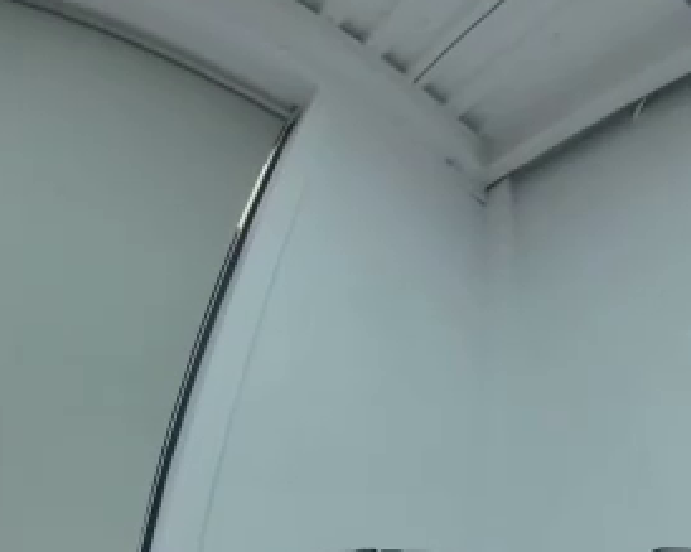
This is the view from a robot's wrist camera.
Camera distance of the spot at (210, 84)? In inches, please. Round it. 61 in
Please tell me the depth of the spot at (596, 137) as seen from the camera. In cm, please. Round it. 161 cm
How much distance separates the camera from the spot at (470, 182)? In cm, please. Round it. 197 cm
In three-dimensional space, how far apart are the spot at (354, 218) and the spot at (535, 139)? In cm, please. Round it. 102 cm
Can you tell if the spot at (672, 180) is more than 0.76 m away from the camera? Yes
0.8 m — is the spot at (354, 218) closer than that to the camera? No
